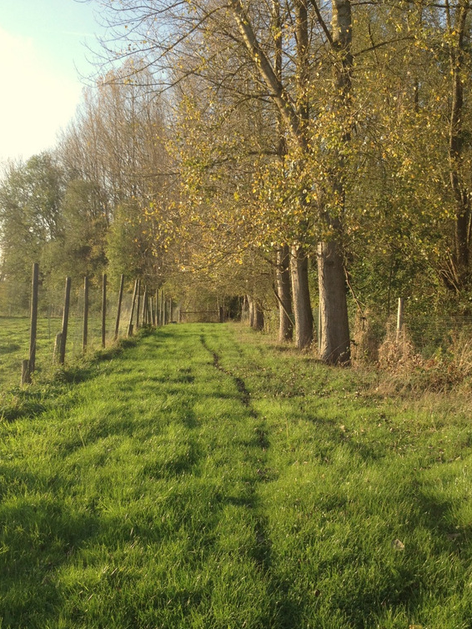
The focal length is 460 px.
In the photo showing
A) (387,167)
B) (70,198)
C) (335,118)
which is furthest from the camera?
(70,198)

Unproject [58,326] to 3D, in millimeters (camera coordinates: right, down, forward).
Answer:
(-8813, 596, 23051)

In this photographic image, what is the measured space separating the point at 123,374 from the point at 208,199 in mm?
4266

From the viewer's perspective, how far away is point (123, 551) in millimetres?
3294

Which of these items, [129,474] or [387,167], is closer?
[129,474]

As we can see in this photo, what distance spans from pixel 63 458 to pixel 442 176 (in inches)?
385

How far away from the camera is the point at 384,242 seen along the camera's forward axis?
11.1 metres

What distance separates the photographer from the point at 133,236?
32042 mm

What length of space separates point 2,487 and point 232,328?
2380 cm

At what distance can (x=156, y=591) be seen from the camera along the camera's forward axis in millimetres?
2912

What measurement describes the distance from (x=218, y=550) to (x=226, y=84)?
1168 cm

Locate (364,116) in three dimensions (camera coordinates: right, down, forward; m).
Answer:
(2.51, -3.85, 8.92)

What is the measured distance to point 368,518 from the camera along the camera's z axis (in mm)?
3767

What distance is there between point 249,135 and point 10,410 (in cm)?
877

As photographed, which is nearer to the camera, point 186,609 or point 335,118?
point 186,609

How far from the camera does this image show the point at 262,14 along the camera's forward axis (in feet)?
39.1

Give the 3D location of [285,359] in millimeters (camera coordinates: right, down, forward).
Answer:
(1319, 1205, 12282)

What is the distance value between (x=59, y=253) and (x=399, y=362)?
35765 millimetres

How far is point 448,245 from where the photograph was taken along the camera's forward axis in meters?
13.1

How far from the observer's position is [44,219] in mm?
42693

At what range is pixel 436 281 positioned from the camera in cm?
1333

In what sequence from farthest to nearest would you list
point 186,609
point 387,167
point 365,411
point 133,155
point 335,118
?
point 133,155 > point 387,167 > point 335,118 > point 365,411 > point 186,609
